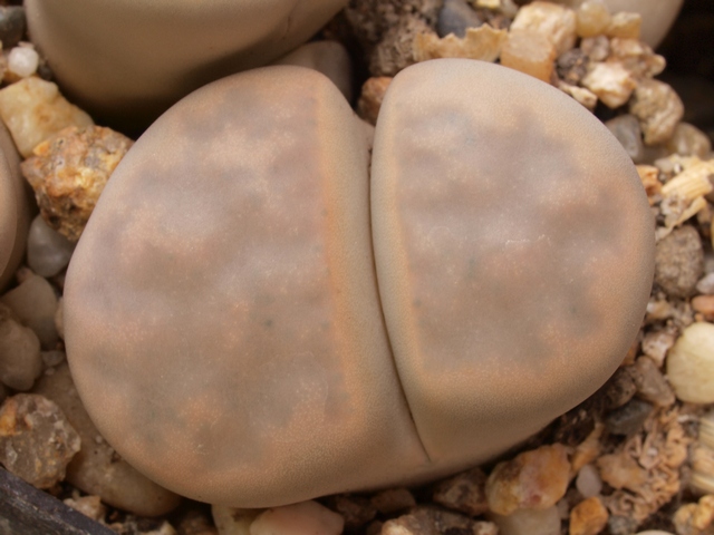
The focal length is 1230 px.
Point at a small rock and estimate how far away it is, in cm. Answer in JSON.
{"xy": [103, 457], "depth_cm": 5.6}
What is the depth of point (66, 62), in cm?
5.7
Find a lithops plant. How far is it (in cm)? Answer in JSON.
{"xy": [355, 282], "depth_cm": 5.1}
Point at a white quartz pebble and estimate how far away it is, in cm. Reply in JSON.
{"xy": [47, 249], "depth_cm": 5.8}
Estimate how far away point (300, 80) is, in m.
0.054
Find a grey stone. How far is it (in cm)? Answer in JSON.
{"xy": [679, 262], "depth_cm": 6.1}
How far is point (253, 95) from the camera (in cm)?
5.4
